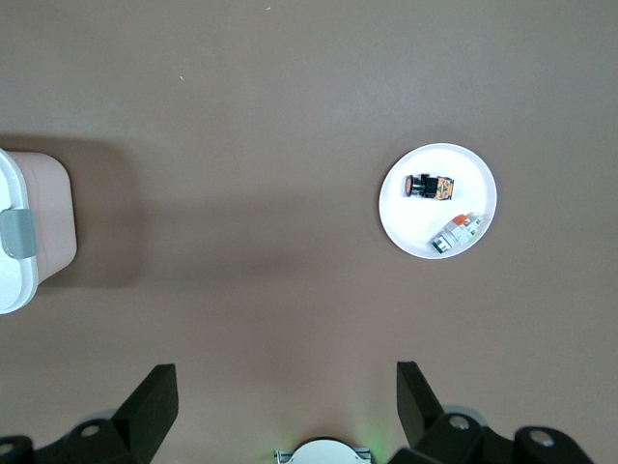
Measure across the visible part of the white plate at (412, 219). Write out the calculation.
True size ~ 18.4 cm
Edge pixels: (395, 243), (480, 158)
Size in the image = sqrt((480 - 395)**2 + (243 - 158)**2) = 120 px
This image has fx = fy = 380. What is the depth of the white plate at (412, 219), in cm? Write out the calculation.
Depth = focal length * true size / size in the image = 380 * 18.4 / 120 = 58.3 cm
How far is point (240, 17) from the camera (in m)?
0.553
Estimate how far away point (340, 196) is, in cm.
61.2
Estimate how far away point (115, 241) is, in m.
0.643
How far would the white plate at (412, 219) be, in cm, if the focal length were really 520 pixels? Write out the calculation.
Depth = focal length * true size / size in the image = 520 * 18.4 / 120 = 79.7 cm
